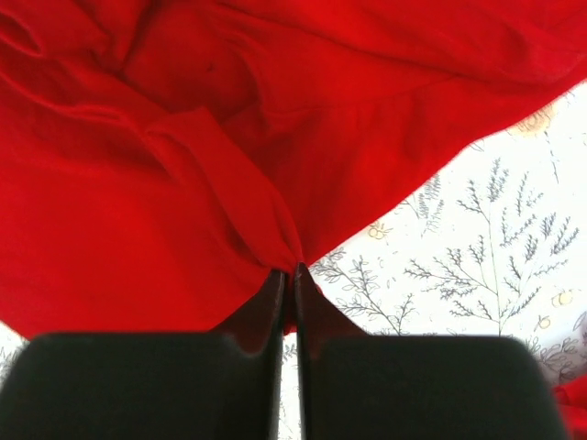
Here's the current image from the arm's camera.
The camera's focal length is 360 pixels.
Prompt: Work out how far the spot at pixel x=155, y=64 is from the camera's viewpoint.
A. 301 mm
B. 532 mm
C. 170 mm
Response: C

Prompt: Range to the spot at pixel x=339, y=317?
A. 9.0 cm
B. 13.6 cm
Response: A

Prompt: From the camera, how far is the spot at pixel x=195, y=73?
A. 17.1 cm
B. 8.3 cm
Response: A

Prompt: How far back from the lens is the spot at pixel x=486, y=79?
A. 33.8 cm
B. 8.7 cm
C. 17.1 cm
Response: C

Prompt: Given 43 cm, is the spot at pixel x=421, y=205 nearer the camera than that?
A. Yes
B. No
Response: A

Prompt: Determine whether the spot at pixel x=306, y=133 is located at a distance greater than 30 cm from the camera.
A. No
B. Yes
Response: A

